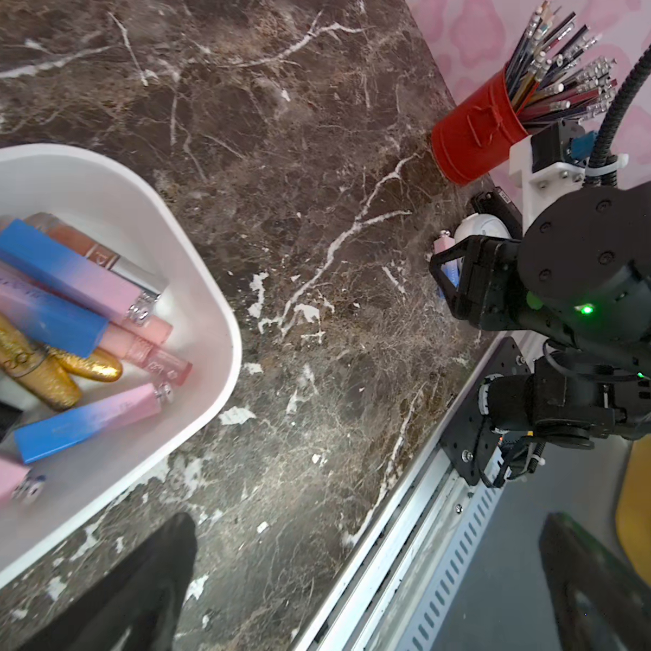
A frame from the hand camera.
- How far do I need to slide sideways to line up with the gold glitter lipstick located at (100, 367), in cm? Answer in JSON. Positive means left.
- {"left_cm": 16.7}
